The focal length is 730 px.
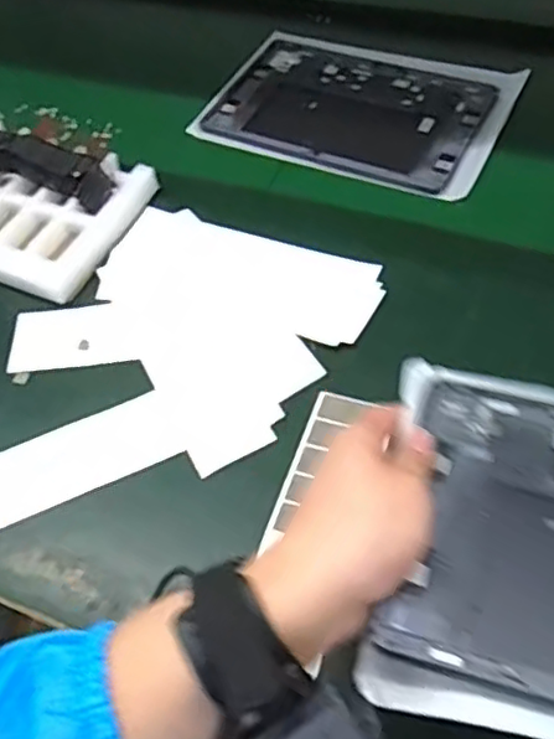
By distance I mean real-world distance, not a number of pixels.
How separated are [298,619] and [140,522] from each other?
0.21m

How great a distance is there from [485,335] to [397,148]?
0.23 metres

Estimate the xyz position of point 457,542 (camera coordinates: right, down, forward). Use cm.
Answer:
(8.5, 8.1, 35.1)

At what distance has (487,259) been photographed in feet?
1.95

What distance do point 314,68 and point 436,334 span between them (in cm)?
37.9

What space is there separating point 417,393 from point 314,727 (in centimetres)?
18.9

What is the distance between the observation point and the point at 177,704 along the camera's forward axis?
0.952ft

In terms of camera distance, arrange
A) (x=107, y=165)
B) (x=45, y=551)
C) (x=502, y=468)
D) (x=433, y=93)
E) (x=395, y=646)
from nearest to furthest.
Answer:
1. (x=395, y=646)
2. (x=502, y=468)
3. (x=45, y=551)
4. (x=107, y=165)
5. (x=433, y=93)

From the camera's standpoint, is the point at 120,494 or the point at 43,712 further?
the point at 120,494

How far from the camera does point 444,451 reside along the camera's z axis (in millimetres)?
392

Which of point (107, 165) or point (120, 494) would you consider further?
point (107, 165)

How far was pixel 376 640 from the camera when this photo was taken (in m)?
0.32

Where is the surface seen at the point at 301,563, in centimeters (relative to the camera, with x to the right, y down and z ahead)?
(1.0, 7.9, 30.7)

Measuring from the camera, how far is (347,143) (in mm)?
698

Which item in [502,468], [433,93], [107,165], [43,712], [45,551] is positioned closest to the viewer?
[43,712]

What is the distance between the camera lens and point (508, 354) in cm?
53.7

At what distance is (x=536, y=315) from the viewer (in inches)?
21.79

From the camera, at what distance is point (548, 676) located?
30.7 cm

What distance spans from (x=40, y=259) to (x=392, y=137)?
0.35m

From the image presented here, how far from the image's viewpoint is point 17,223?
2.056 ft

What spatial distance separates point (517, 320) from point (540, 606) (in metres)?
0.27

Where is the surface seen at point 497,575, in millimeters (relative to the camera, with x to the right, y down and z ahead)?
(100, 93, 340)

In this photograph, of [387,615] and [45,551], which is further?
[45,551]
